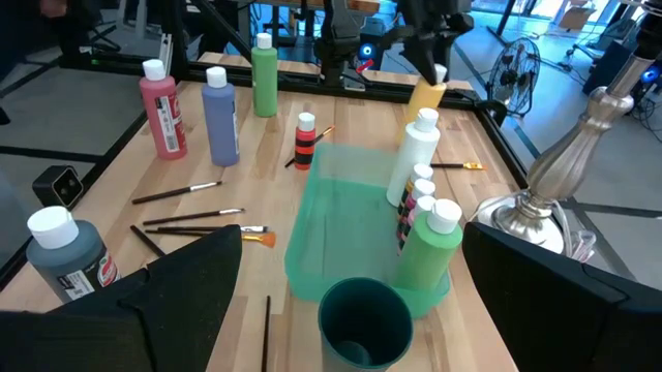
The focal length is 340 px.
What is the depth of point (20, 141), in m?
1.90
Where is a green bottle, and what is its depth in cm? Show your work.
Position in the image: (263, 53)
Opposite edges: (264, 33), (264, 116)
Apparent span = 116 − 33 = 83 px
Real span ≈ 16.3 cm
Distance from the camera = focal length × real span ÷ apparent span = 340 × 16.3 ÷ 83 = 66.8 cm
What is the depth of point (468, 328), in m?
0.40
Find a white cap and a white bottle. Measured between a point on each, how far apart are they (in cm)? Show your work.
White cap: at (52, 223), depth ≈ 25.5 cm
White bottle: at (417, 149), depth ≈ 46.4 cm
Gap in the image plane ≈ 34.5 cm
Depth gap = 46.4 − 25.5 = 20.9 cm
Straight-line distance = √(gap in the image plane² + depth gap²) = √(34.5² + 20.9²) = 40.3 cm
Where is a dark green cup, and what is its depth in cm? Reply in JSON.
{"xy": [364, 318], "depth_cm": 34.5}
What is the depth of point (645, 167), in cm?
238.7
